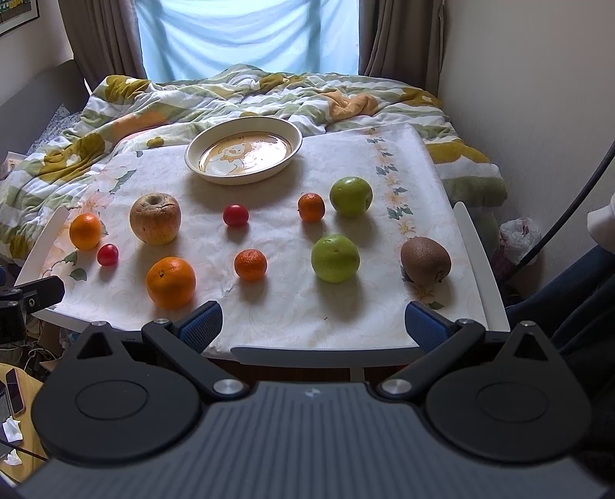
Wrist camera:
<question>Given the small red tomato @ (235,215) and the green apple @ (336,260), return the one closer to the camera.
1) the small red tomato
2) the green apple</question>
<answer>2) the green apple</answer>
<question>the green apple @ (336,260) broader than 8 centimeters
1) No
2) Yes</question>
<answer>1) No</answer>
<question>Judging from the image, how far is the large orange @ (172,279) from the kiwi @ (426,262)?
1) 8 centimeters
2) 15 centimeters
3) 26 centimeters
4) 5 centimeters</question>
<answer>3) 26 centimeters</answer>
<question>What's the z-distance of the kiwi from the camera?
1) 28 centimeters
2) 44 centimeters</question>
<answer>1) 28 centimeters</answer>
